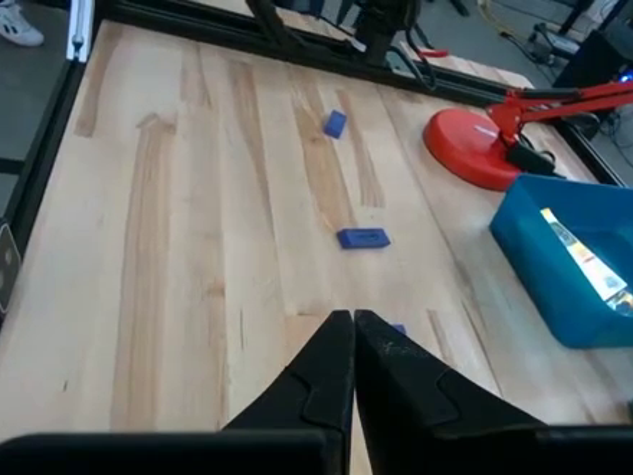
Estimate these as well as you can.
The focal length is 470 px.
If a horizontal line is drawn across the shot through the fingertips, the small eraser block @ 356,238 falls above it.
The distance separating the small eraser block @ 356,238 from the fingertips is 13 in.
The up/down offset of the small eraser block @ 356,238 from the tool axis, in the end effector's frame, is 3 in down.
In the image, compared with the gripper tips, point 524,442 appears lower.
